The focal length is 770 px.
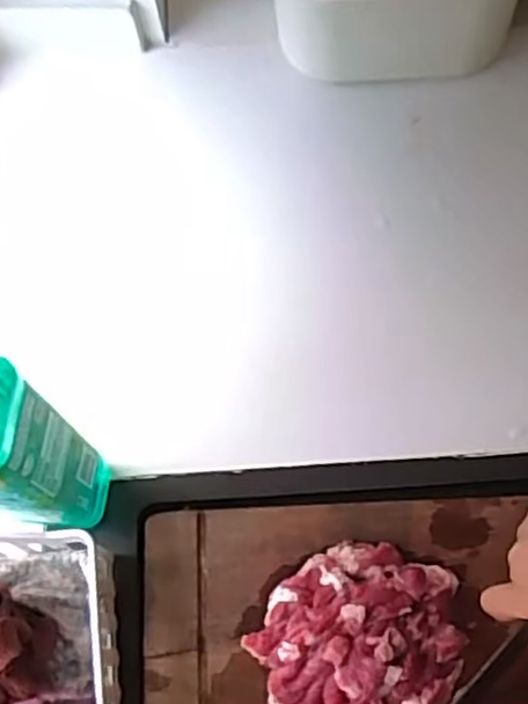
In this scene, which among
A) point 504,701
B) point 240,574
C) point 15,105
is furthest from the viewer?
point 15,105

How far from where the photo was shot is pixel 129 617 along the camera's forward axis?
545 millimetres

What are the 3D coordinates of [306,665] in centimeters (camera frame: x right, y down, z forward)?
(2.8, 21.4, 49.5)

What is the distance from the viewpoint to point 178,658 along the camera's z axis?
1.746ft

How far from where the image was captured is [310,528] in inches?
22.12

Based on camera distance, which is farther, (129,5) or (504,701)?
(129,5)

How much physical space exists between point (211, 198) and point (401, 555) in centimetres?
38.4

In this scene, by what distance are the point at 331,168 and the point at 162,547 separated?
0.351 metres

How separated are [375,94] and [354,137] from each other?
0.046 m

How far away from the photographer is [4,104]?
76.4cm

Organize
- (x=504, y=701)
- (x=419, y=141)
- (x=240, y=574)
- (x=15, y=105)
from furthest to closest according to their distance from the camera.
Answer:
(x=15, y=105)
(x=419, y=141)
(x=240, y=574)
(x=504, y=701)

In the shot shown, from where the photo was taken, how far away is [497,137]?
685 mm

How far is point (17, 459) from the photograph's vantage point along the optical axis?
1.416 feet

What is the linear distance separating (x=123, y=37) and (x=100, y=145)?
9.1 cm

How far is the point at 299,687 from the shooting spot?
1.627ft

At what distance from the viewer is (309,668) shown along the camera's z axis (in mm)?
494

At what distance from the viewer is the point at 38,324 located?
821 millimetres

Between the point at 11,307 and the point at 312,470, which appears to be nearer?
the point at 312,470

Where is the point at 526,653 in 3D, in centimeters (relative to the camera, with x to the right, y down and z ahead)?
(18.8, 21.6, 50.8)

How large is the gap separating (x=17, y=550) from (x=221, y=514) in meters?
0.143

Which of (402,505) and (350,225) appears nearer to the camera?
(402,505)

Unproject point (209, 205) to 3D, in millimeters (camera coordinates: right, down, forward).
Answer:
(-47, -125, 763)

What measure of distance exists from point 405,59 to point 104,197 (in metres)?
0.305
